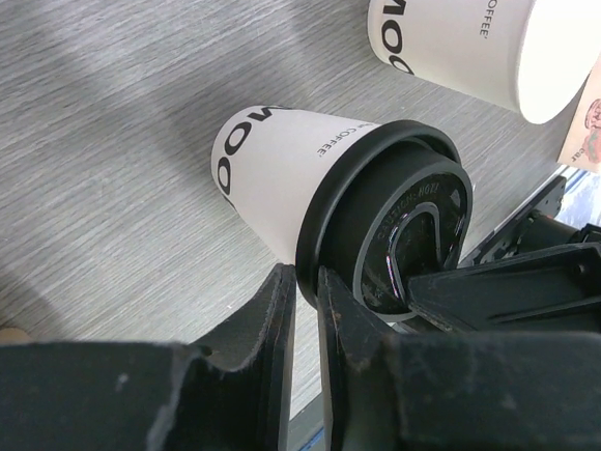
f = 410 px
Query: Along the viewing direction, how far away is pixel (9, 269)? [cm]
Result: 18.9 cm.
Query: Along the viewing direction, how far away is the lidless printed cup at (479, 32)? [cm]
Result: 18.6 cm.
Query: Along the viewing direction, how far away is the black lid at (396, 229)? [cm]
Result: 14.9 cm.
